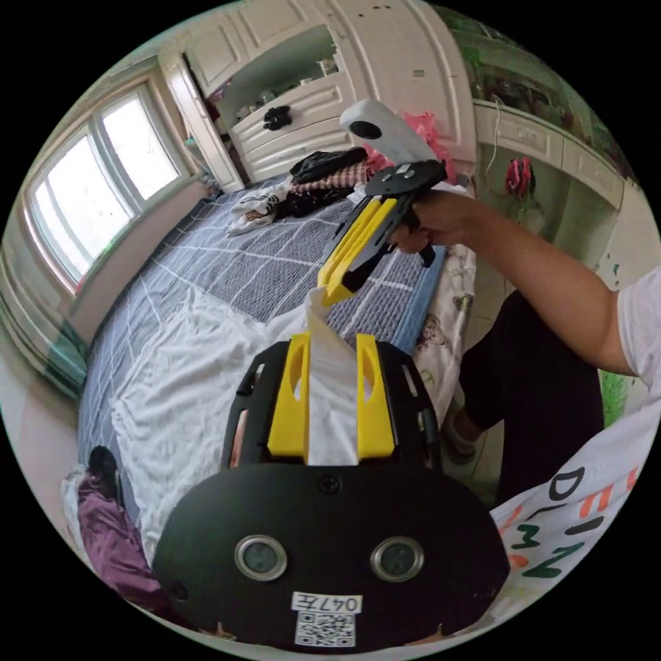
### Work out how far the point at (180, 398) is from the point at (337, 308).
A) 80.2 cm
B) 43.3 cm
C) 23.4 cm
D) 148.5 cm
B)

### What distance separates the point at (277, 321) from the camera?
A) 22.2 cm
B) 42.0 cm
B)

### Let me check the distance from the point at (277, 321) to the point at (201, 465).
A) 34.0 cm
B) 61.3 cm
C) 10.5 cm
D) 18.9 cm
A)

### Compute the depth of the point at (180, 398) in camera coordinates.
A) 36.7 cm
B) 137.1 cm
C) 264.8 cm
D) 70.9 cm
A)

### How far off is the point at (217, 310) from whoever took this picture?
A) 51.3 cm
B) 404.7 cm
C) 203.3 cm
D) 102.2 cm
A)

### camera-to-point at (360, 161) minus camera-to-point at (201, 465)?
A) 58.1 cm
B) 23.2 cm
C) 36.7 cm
C)

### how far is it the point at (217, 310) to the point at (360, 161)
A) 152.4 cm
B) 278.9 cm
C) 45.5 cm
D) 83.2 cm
D)

